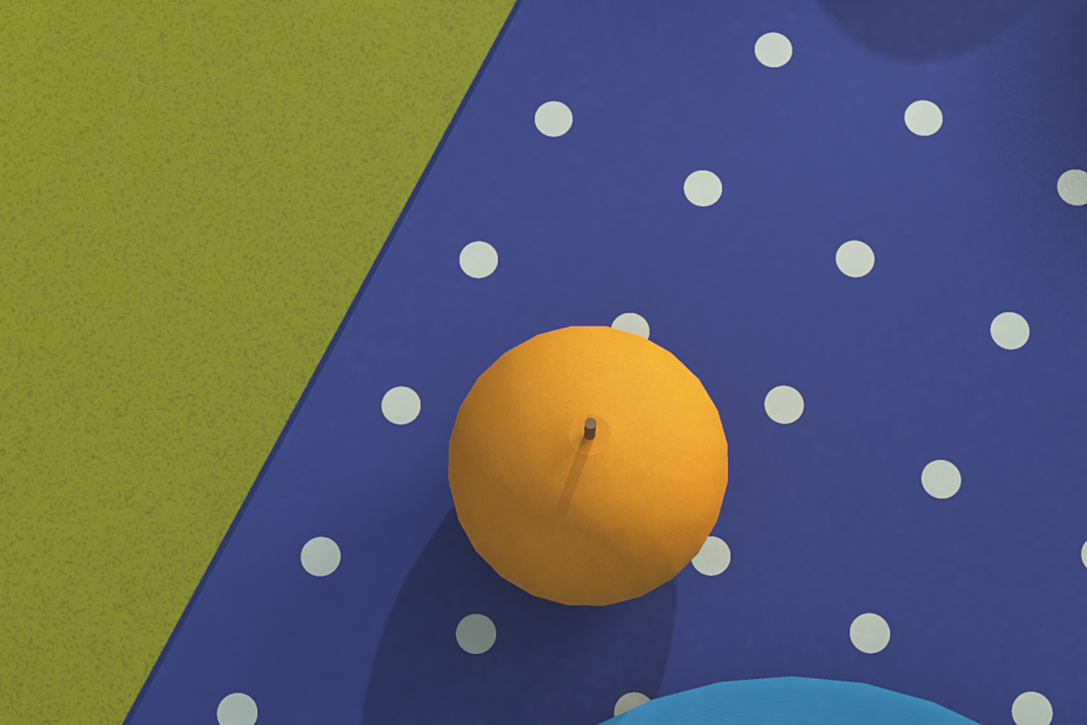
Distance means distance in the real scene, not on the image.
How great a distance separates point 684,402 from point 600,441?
0.023m

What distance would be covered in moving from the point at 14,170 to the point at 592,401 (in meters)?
1.066

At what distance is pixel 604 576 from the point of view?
1.644 ft

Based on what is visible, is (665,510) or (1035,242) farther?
(1035,242)

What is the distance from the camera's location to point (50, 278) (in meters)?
1.473

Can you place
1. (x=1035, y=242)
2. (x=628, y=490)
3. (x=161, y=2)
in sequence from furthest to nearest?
(x=161, y=2) > (x=1035, y=242) > (x=628, y=490)

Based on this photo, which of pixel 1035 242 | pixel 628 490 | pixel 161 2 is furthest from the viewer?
pixel 161 2

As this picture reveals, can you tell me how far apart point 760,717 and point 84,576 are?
3.153ft

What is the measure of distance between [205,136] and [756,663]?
102.1cm

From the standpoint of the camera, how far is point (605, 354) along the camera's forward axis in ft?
1.655

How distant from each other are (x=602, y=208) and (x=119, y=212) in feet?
3.153

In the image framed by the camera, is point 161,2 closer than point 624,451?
No

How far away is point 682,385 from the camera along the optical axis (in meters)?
0.507

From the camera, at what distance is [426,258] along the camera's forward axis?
1.860 ft

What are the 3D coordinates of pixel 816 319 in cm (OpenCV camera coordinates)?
(6.7, -1.1, 56.2)

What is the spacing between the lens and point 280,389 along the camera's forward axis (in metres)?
1.452

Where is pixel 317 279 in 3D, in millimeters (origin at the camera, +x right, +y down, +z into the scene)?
(-146, -53, 1472)

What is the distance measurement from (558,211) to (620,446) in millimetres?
95

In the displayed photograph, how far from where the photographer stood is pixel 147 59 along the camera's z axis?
59.58 inches

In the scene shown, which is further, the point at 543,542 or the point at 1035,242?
the point at 1035,242

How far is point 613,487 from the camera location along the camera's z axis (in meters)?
0.493

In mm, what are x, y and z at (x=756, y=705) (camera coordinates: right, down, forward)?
(48, 78, 521)

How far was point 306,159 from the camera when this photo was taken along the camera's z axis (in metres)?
1.494
